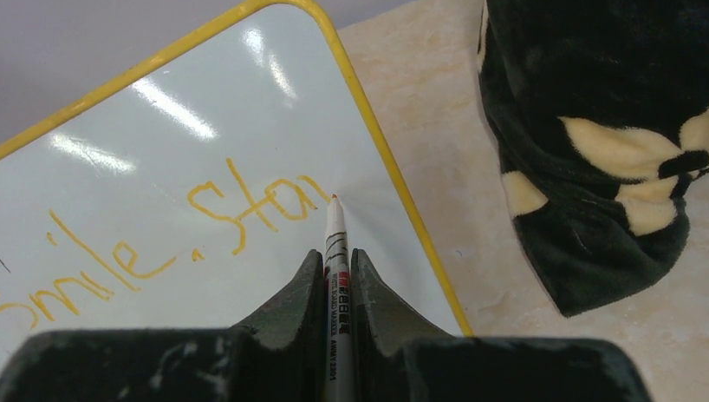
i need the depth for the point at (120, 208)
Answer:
212 mm
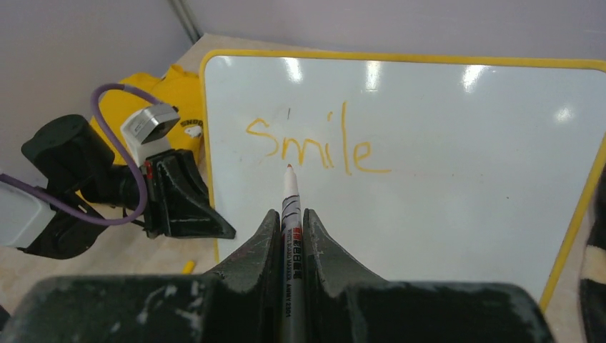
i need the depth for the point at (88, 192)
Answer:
373 mm
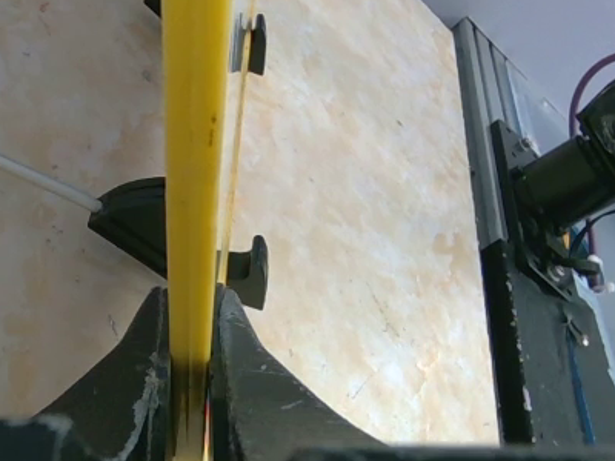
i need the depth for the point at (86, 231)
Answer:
237 mm
